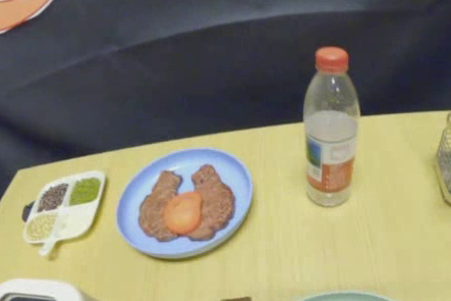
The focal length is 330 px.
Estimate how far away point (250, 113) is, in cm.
70.2
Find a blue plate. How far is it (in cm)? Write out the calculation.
Location: (180, 162)
Endpoints: (119, 230), (250, 178)
Size in pixels = √((250 − 119)² + (230 − 178)²) = 141 px
True size ≈ 21.1 cm
Distance from the camera = focal length × true size / size in pixels = 330 × 21.1 / 141 = 49.4 cm
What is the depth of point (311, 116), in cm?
34.4
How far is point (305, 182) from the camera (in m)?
0.489
